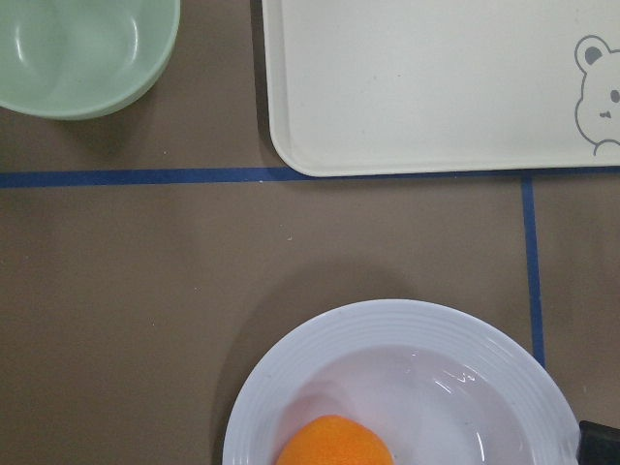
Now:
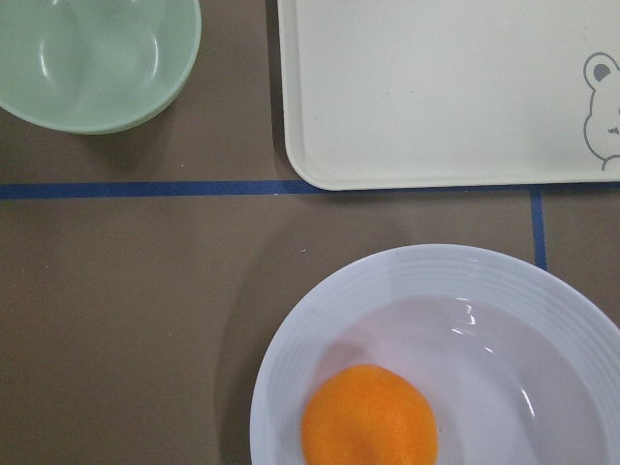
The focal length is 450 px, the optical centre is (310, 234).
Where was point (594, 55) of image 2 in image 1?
[585, 38]
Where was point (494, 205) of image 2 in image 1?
[484, 191]
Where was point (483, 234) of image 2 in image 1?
[473, 221]
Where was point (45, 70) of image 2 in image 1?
[21, 54]
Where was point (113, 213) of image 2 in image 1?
[95, 201]
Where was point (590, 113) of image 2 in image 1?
[581, 97]
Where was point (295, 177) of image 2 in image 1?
[281, 164]
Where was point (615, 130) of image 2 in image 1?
[607, 114]
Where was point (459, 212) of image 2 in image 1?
[449, 198]
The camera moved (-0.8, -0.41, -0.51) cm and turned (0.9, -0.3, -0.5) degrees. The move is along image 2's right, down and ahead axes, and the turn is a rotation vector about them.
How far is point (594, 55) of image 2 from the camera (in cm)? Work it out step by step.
In image 1: (585, 38)
Lens distortion: small
Corrected for the turn = (585, 38) rotated by (-0.9, 0.3, 0.5) degrees = (588, 48)
Shift in y = 48 − 55 = -7 px, too small to triangulate
Estimated depth ≈ 37.7 cm
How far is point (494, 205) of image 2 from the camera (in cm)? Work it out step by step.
In image 1: (484, 191)
Lens distortion: small
Corrected for the turn = (484, 191) rotated by (-0.9, 0.3, 0.5) degrees = (487, 200)
Shift in x = 487 − 494 = -7 px, too small to triangulate
Estimated depth ≈ 35.5 cm
